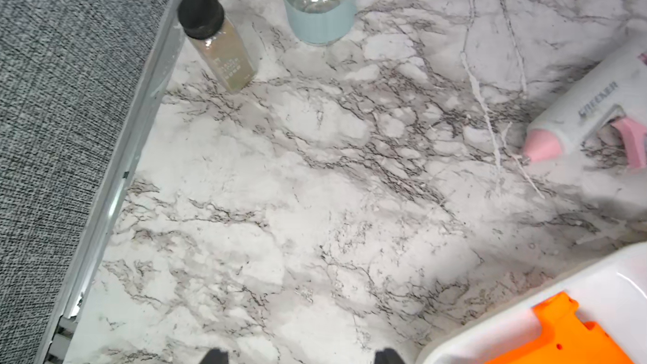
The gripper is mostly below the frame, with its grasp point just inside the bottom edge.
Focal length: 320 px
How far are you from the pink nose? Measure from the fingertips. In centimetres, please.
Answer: 30.6 cm
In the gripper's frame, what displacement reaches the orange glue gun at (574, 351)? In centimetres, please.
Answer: right by 22.5 cm, down by 13.7 cm, forward by 10.7 cm
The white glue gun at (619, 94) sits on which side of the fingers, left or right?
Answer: right
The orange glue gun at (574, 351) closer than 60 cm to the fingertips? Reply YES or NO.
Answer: YES
